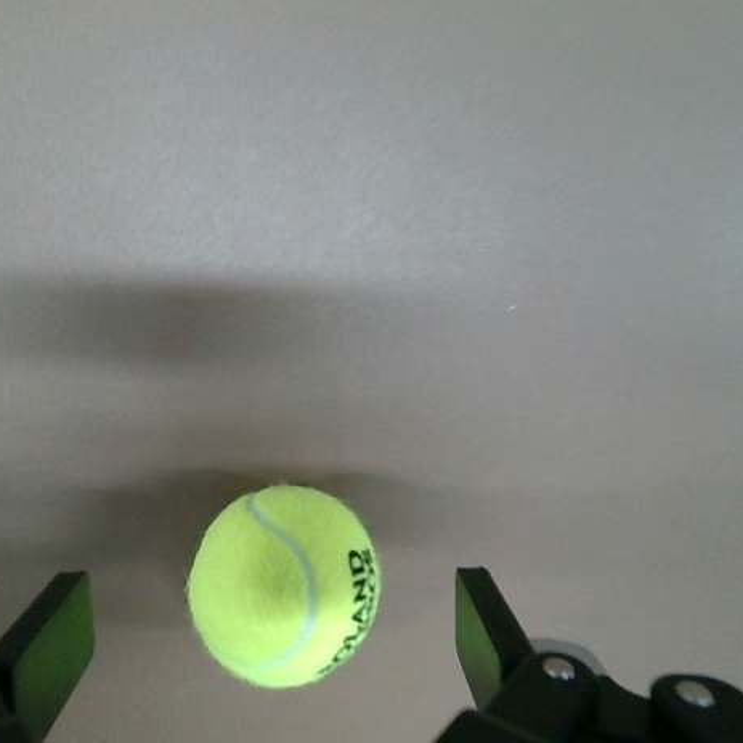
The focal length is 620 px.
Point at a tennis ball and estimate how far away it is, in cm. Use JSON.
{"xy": [284, 575], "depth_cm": 20.3}
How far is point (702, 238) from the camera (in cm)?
25.7
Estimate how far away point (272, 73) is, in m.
0.229
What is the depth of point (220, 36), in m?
0.225
